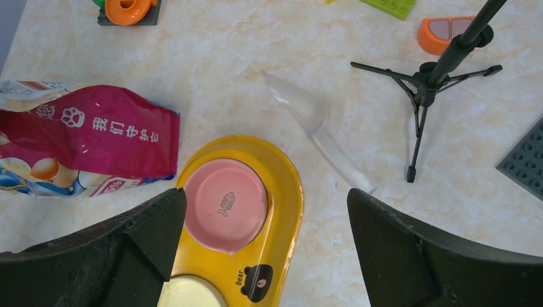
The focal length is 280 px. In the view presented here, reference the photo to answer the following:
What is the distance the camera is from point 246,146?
16.16 inches

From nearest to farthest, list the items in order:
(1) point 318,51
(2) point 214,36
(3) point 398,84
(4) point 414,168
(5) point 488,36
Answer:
(5) point 488,36
(4) point 414,168
(3) point 398,84
(1) point 318,51
(2) point 214,36

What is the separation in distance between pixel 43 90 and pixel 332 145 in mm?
354

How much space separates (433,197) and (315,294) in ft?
0.683

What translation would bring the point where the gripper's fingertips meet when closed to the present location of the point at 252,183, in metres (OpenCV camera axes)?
(-0.024, 0.021, 0.255)

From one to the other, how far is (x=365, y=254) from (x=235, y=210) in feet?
0.997

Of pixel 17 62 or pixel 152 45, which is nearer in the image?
pixel 152 45

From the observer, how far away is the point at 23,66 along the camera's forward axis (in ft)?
1.887

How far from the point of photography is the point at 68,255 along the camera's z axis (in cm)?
6.4

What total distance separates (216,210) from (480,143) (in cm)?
37.8

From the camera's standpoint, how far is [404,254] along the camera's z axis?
0.086 m

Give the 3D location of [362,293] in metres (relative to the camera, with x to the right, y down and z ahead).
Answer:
(0.123, 0.186, 0.371)

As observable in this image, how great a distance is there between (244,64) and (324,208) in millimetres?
265

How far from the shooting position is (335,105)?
0.416m

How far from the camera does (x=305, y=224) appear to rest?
0.401 metres

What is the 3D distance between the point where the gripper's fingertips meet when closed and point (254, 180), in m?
0.247

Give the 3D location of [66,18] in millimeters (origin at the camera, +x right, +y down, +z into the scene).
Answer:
(-426, -284, 567)

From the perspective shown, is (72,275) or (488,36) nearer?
(72,275)

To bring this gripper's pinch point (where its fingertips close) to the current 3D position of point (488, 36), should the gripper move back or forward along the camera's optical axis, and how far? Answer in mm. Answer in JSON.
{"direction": "forward", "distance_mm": 90}

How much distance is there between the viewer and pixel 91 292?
7.2 centimetres

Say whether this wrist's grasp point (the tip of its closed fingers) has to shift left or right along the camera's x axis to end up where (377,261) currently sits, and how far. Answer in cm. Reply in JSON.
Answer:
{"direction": "right", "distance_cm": 4.5}

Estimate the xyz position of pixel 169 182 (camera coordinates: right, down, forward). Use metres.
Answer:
(-0.171, 0.045, 0.461)

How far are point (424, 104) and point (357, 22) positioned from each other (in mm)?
182

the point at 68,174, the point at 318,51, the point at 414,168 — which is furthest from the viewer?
the point at 318,51

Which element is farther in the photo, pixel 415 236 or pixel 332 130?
pixel 332 130

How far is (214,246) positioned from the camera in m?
0.378

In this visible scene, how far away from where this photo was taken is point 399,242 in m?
0.089
